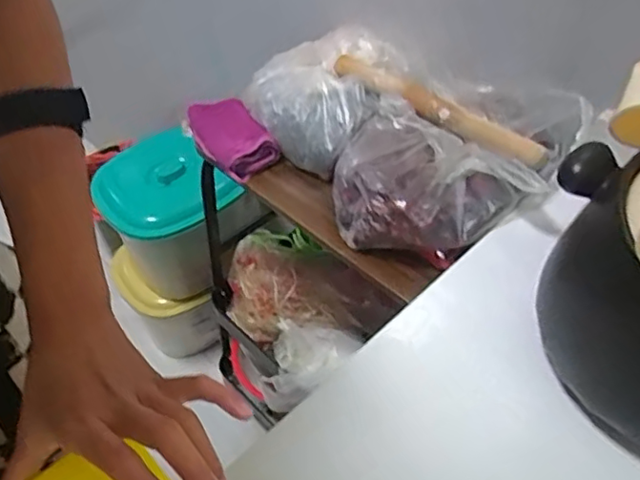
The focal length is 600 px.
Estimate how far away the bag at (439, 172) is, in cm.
63.7
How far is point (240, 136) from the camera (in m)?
0.707
